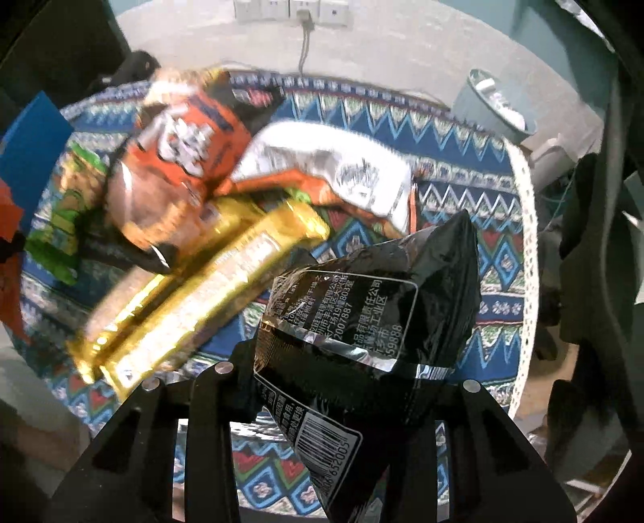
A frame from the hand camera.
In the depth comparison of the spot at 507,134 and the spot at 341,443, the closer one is the spot at 341,443.
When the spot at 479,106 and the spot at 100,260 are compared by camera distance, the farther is the spot at 479,106.
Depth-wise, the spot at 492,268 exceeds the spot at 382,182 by 1 inch.
